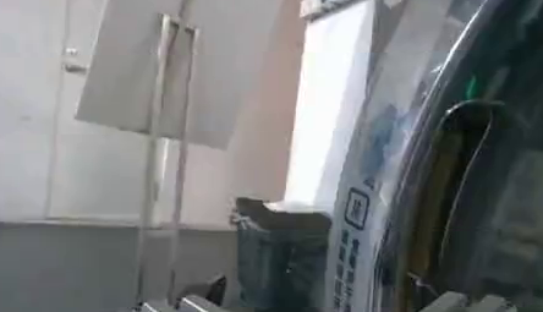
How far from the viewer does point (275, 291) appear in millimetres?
1332

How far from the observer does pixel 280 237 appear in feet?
4.381

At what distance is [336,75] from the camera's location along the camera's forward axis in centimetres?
164.5

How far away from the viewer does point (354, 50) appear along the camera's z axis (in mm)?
1554

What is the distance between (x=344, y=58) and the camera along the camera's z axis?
161.1 centimetres

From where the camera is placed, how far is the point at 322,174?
1.618 m
